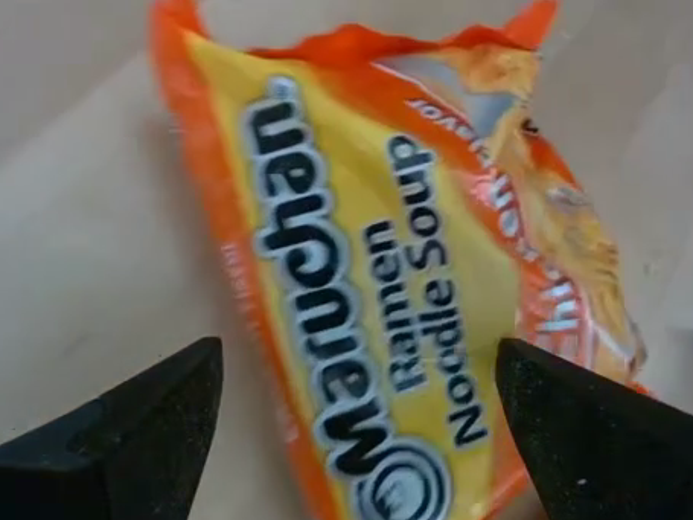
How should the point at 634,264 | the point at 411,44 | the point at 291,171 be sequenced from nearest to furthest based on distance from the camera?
1. the point at 291,171
2. the point at 411,44
3. the point at 634,264

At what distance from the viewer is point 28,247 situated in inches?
4.27

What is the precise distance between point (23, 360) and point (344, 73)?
9.7 centimetres

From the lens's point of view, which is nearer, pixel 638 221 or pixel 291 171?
pixel 291 171

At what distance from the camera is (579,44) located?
20.8cm

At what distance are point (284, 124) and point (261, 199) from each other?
1.6 centimetres

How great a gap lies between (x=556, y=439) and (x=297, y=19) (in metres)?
0.132

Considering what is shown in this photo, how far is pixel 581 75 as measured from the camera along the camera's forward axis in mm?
206

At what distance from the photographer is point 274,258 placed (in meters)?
0.104

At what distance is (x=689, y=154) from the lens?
233 mm

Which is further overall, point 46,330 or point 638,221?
point 638,221

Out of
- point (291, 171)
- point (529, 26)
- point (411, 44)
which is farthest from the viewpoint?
point (529, 26)

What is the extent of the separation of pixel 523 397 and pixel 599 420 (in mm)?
21

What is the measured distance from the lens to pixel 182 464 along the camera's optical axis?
81 millimetres

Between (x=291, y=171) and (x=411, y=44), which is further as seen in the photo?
(x=411, y=44)

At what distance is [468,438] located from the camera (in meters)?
0.113

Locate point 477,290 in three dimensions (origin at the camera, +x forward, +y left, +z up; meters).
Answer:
(0.112, -0.029, -0.007)

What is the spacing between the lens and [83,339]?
0.364 feet

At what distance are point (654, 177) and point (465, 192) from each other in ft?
0.491

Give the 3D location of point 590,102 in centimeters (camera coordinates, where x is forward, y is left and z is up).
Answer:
(20.6, -9.8, 6.3)

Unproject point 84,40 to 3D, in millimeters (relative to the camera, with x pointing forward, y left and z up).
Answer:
(121, 66, 56)

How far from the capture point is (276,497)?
0.415 ft
